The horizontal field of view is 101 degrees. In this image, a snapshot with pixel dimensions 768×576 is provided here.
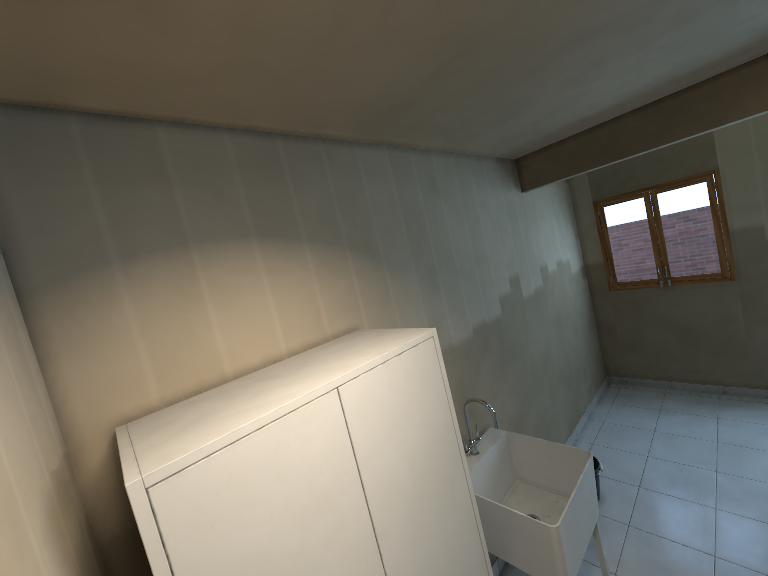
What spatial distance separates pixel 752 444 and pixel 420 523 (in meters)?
3.224

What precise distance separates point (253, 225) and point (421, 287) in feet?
3.166

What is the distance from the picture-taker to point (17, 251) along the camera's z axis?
0.809 metres

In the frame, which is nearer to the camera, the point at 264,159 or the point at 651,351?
the point at 264,159

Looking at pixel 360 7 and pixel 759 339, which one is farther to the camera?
pixel 759 339

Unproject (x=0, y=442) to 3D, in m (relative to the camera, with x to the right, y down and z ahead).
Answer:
(-0.517, 0.208, 0.430)

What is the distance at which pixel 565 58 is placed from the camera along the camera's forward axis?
1.286 m

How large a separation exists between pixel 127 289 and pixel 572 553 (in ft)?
6.603

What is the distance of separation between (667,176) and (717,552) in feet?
10.022

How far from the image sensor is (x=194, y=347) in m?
1.045

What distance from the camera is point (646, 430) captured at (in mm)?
2956

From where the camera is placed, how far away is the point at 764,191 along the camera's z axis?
2730mm

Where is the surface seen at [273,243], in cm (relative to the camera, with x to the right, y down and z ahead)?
(-43.8, -17.6, 126.3)

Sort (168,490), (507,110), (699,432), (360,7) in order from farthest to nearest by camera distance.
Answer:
1. (699,432)
2. (507,110)
3. (360,7)
4. (168,490)

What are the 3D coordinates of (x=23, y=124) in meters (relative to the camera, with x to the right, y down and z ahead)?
(-0.951, -0.431, 0.840)

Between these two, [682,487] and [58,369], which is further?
[682,487]

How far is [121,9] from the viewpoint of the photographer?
25.73 inches

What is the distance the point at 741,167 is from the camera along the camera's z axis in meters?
2.791

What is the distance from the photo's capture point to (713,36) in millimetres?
1406

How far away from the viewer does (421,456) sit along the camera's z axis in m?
1.037

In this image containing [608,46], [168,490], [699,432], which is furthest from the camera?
[699,432]

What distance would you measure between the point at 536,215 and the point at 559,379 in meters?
1.557

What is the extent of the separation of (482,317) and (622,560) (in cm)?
164.8
